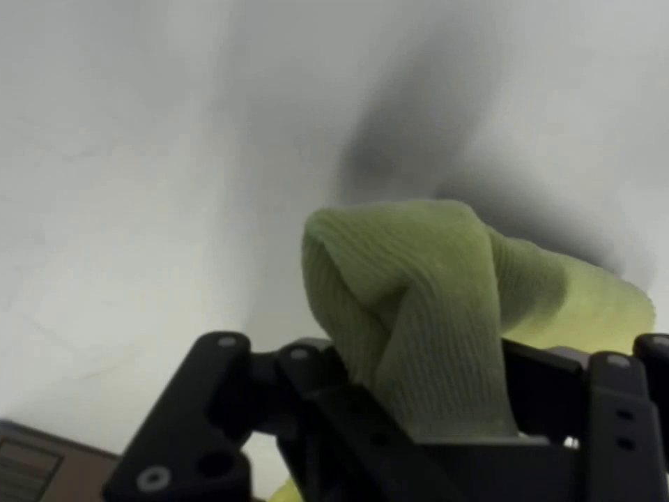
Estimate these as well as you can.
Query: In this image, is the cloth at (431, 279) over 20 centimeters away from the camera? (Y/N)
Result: N.
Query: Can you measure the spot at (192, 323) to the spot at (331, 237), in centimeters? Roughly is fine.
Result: 17 centimeters.
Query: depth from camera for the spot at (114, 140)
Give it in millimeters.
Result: 215 millimeters.
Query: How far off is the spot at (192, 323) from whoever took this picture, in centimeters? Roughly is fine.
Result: 27 centimeters.
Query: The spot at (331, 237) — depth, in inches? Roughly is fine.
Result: 5 inches.
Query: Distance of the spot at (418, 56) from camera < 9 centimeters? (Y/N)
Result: N.
